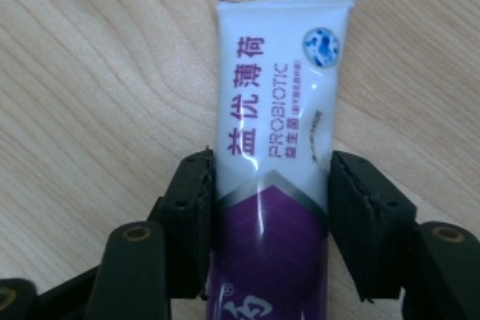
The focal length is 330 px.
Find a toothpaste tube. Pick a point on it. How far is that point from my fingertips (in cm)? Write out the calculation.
Where the fingertips would meet: pixel (271, 176), depth ~ 11.2 cm
Toothpaste tube: pixel (282, 34), depth ~ 10.2 cm
Forward = object depth - fingertip depth = 10.2 - 11.2 = -1.0 cm
Right of the fingertips ~ 0.3 cm
Down from the fingertips ~ -4.4 cm
Distance = sqrt(forward**2 + right**2 + down**2) = sqrt((-1.0)**2 + 0.3**2 + (-4.4)**2) = 4.5 cm
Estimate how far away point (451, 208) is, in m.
0.111
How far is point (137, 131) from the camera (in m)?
0.115
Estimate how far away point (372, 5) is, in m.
0.120
